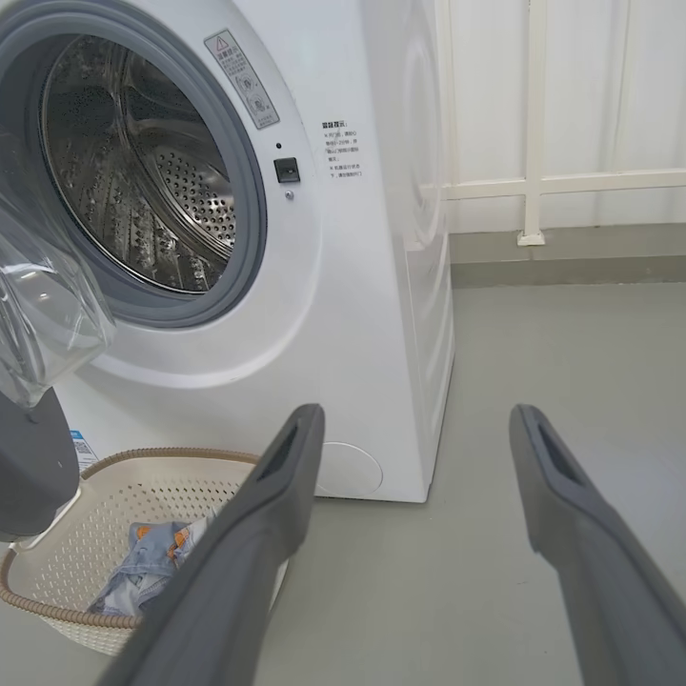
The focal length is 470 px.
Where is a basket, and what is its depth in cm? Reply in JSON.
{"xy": [158, 484], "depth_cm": 61.7}
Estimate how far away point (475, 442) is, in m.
0.718
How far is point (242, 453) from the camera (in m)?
0.578
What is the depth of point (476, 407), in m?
0.793
